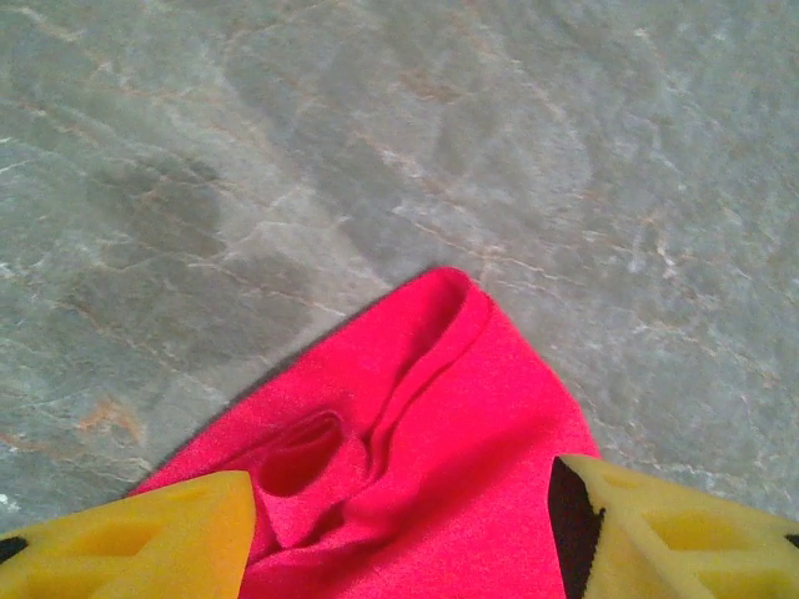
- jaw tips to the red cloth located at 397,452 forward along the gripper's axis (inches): 2.8
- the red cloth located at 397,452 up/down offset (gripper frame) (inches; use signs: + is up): -2.3
